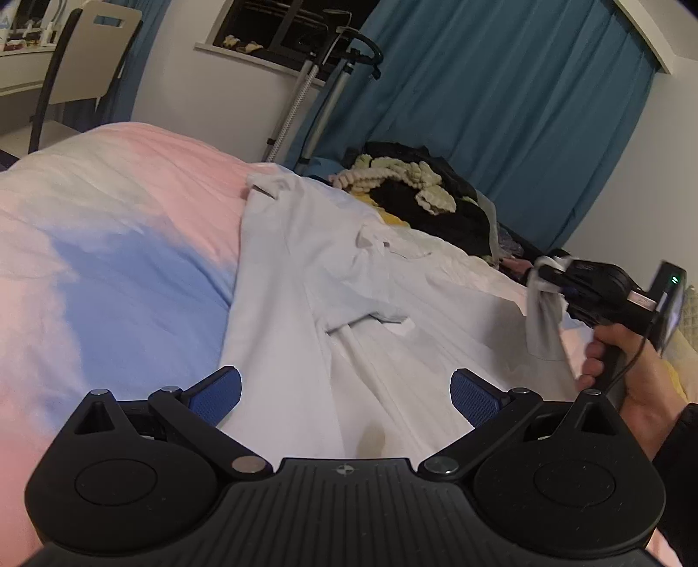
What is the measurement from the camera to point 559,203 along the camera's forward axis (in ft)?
5.230

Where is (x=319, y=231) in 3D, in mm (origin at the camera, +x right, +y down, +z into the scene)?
(-30, -74, 391)

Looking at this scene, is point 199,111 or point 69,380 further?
point 199,111

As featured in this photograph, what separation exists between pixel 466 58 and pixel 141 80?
1.634 metres

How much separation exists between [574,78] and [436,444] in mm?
1991

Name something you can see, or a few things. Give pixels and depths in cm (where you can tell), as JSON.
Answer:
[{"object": "metal stand", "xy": [330, 106], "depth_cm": 106.6}, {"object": "chair", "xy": [83, 66]}, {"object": "white shirt", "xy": [314, 279], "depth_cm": 31.7}]

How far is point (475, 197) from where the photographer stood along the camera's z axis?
134.5 centimetres

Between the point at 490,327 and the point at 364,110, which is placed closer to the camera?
the point at 490,327

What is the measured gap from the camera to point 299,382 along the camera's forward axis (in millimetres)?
212

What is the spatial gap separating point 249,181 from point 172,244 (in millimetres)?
153

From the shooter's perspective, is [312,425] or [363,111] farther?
[363,111]

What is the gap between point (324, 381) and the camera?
0.220 meters

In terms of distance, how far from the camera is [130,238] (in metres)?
0.255

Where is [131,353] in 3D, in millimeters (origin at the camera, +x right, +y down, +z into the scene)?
(-137, 39, 176)

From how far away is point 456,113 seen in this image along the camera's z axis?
135.7 cm

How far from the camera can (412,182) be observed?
1255 millimetres

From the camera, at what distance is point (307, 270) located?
1.069 ft

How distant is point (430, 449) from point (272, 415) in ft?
0.408
